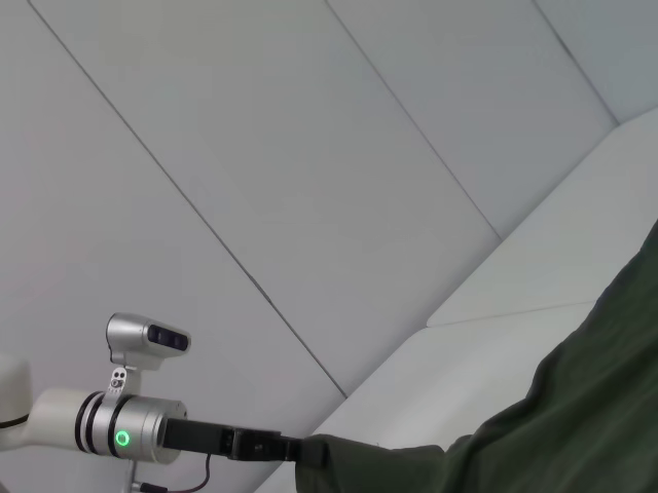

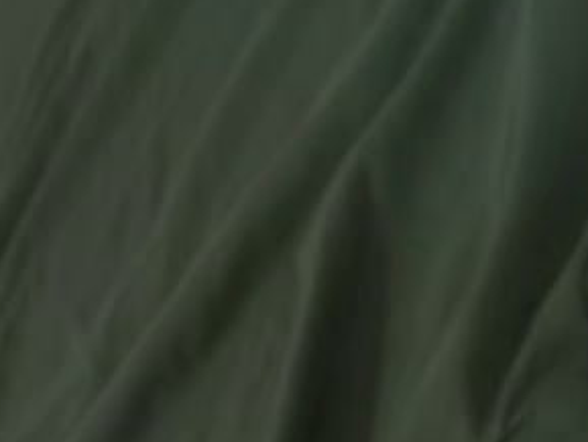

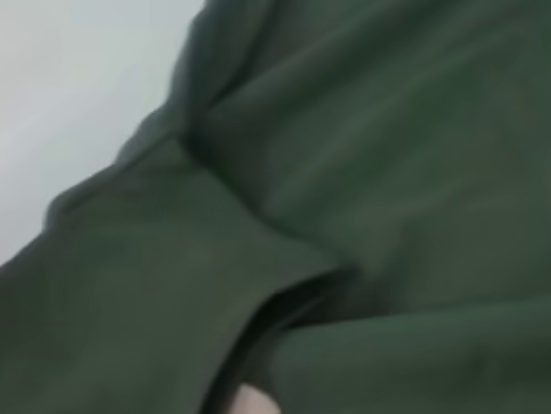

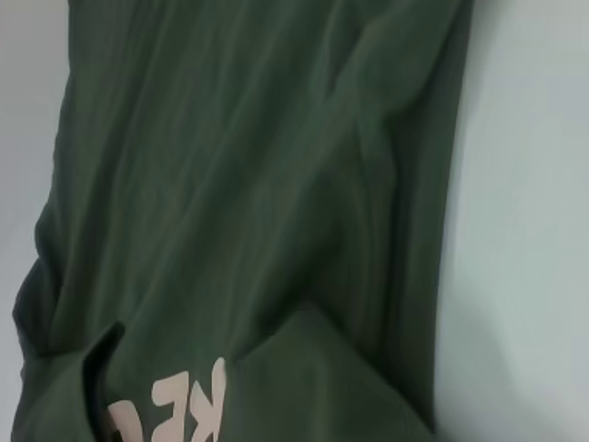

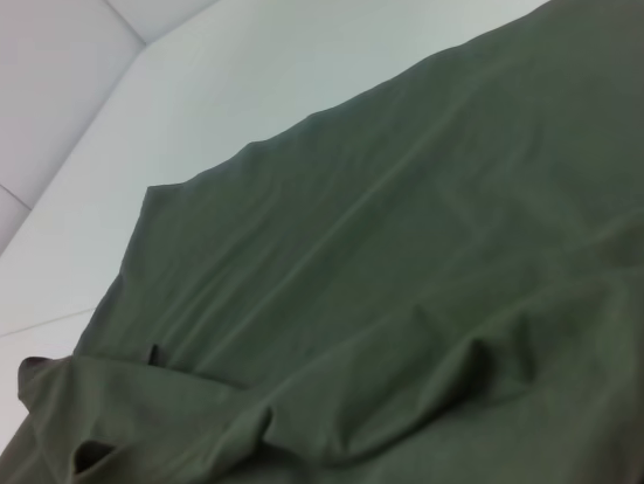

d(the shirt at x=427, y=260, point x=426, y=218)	1.4 inches
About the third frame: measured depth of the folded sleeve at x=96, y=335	15.6 inches
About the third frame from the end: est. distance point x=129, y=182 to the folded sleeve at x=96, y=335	2.6 inches
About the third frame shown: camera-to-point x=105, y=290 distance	16.0 inches
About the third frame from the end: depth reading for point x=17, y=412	15.3 inches
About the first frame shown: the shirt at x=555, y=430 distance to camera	18.8 inches
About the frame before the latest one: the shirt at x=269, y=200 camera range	15.2 inches
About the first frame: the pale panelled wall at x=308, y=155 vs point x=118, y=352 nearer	point x=118, y=352
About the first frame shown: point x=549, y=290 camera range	30.0 inches
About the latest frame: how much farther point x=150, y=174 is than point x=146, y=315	8.9 inches
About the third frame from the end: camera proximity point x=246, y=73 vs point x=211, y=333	point x=211, y=333
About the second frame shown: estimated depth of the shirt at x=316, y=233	14.3 inches
